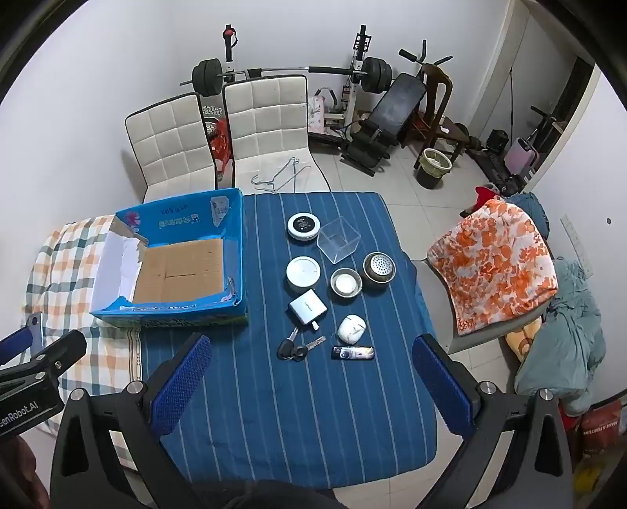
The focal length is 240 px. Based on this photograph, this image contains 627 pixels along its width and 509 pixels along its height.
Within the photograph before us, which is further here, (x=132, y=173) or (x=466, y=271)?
(x=132, y=173)

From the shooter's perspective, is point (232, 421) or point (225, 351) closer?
point (232, 421)

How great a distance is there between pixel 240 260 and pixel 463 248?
723 millimetres

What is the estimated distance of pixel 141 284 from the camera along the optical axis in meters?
0.461

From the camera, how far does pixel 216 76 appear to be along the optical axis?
1.260m

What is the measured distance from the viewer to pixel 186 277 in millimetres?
483

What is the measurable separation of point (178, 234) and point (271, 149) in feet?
2.686

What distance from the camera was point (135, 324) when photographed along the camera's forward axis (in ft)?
1.266

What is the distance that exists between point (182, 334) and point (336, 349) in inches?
12.05

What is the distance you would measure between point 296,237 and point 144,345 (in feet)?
1.360

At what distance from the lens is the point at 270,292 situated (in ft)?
1.571

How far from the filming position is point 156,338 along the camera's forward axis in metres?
0.411

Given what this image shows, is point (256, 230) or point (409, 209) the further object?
point (409, 209)

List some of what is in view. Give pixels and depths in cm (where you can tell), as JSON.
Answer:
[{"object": "white round tin", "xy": [303, 271], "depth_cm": 46.9}, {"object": "small dark tube", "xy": [353, 353], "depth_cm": 42.3}, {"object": "clear plastic cube", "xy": [339, 239]}, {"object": "white charger", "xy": [308, 307], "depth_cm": 44.3}, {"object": "black-topped round jar", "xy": [303, 226], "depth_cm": 53.1}, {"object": "white earbud case", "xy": [352, 329], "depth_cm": 43.4}]

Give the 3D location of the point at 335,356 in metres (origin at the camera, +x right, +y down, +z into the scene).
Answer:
(0.045, 0.166, 0.422)

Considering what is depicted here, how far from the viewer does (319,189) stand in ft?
3.366

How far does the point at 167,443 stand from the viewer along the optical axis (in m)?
0.314

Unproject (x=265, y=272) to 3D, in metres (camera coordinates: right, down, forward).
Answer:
(-0.094, 0.011, 0.499)
